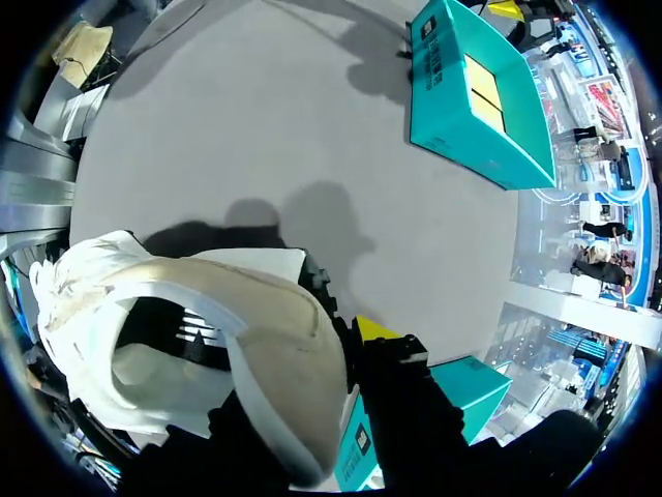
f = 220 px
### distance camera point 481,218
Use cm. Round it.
37 centimeters

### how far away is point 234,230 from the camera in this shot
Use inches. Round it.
11 inches

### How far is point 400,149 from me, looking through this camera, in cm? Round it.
32 centimeters

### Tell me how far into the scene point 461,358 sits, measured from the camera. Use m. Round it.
0.39 meters

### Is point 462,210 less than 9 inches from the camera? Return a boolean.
False

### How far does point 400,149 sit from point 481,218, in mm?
221 millimeters

